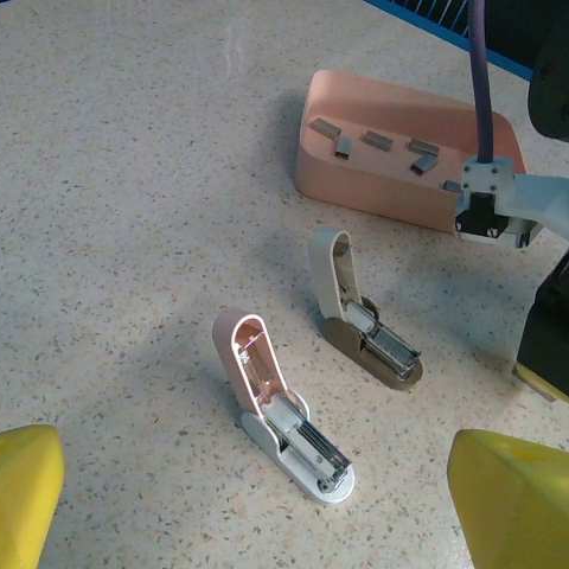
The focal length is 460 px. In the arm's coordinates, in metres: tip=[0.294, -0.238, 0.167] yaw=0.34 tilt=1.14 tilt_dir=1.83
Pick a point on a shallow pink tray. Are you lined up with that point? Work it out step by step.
Shallow pink tray: at (375, 183)
Going straight down, the gripper lands at: (201, 558)
Gap right in the picture ≈ 0.106 m
Gap up in the picture ≈ 0.233 m
Picture right, in the arm's axes = (cos(yaw), sin(yaw)) = (cos(0.34), sin(0.34)) = (0.943, 0.333)
Picture up, in the arm's axes = (-sin(yaw), cos(yaw)) = (-0.333, 0.943)
Move = gap right × picture right + gap up × picture up = 0.106 × (0.943, 0.333) + 0.233 × (-0.333, 0.943) = (0.022, 0.255) m
New position = tip + move = (0.294, -0.238) + (0.022, 0.255) = (0.316, 0.017) m
Length of the move = √(0.022² + 0.255²) = 0.256 m
Lined up (within 0.02 m)? 0.256 ≥ 0.02, so no
